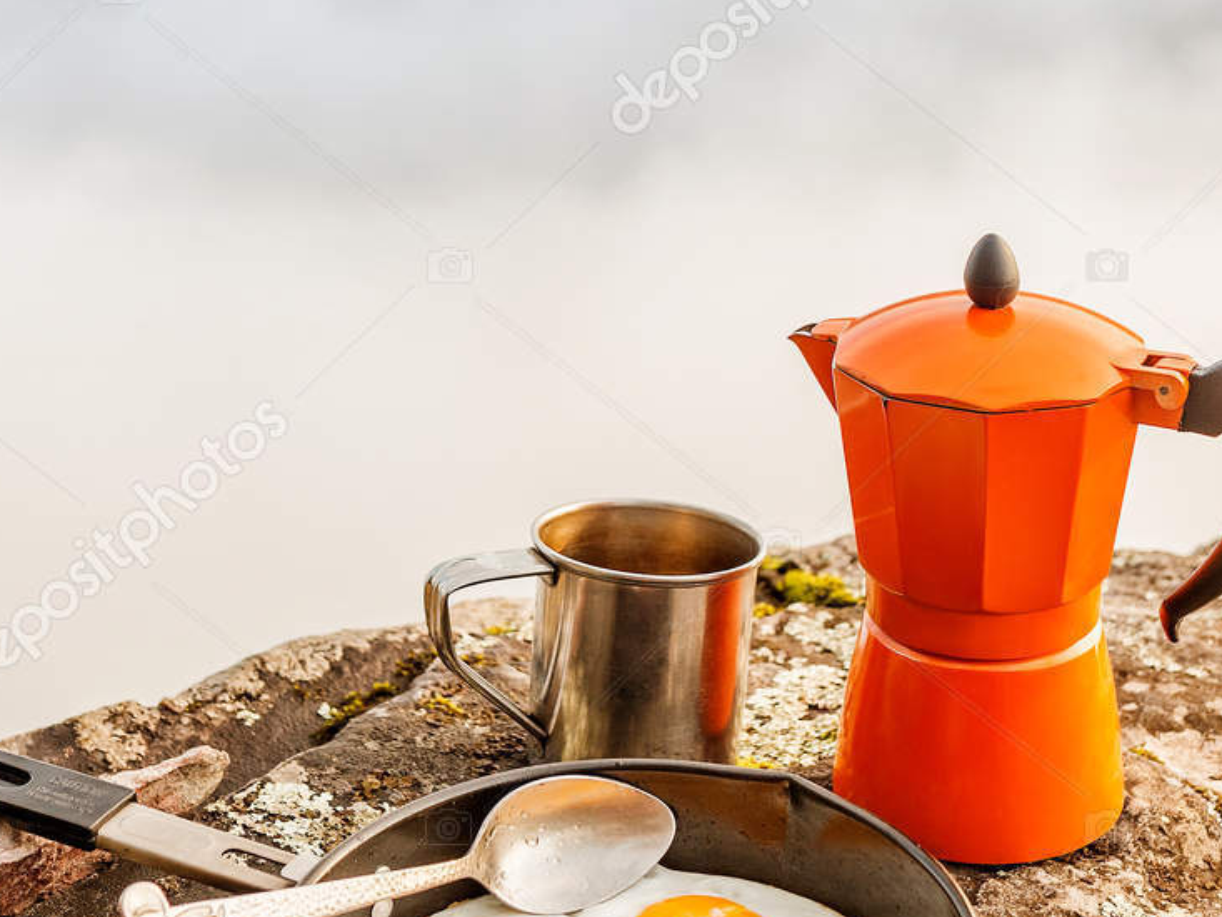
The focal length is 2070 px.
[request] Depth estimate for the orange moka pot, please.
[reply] Looks like 65.3 centimeters.
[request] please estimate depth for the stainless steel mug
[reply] It's 68.4 centimeters away.
